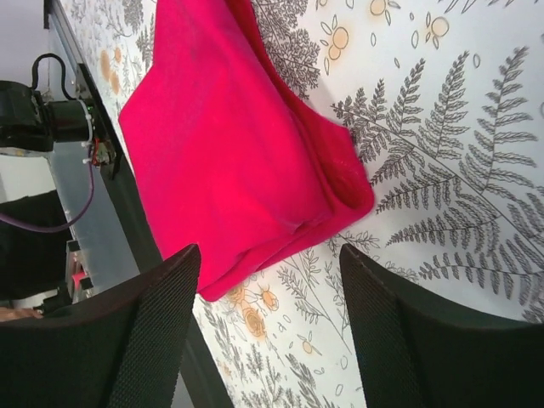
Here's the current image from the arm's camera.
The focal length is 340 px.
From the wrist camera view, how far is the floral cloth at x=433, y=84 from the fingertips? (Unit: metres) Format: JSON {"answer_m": 0.104}
